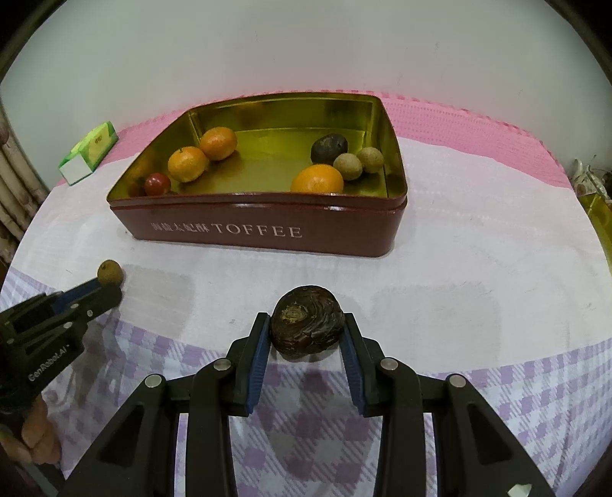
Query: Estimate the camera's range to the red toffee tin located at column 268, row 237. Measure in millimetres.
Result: ~151 millimetres
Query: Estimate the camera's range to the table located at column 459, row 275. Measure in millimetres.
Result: ~140 millimetres
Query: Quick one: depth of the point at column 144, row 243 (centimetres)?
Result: ~18.0 centimetres
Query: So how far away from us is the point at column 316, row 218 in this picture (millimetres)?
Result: ~130 millimetres
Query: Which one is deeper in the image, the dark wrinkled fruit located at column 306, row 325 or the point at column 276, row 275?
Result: the point at column 276, row 275
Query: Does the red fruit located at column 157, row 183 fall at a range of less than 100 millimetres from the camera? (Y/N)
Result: N
